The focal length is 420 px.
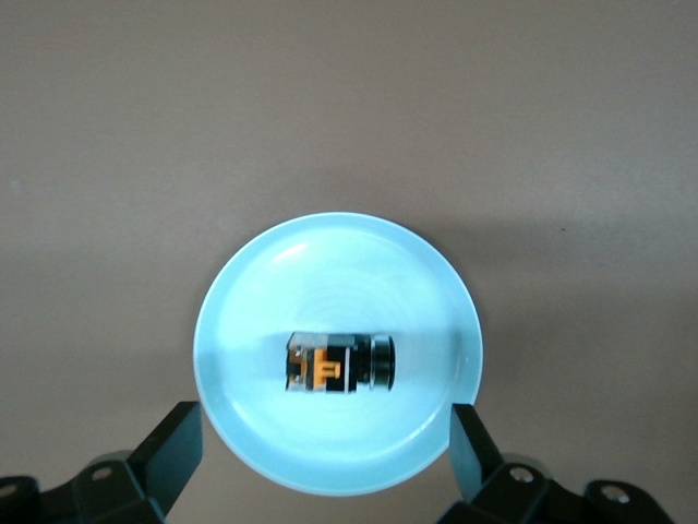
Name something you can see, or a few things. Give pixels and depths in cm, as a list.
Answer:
- plate (338,274): 28.0 cm
- switch (338,366): 25.3 cm

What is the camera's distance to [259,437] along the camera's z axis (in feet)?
0.942

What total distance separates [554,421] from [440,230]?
157mm

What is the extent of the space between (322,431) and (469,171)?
0.663 feet

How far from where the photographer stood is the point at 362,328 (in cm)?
28.4

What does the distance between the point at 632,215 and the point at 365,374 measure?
0.208 m

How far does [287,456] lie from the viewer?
0.288m

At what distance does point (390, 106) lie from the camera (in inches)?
10.87

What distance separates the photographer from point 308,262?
27.8cm

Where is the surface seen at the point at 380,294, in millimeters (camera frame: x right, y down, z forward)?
(18, 18, 281)

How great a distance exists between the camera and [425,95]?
27.6 cm

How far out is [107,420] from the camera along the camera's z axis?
0.961 feet

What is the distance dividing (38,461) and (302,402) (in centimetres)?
19.2

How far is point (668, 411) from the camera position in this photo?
0.294 meters

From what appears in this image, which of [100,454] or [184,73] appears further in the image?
[100,454]

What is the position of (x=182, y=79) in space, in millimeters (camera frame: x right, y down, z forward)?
(-111, -122, 274)
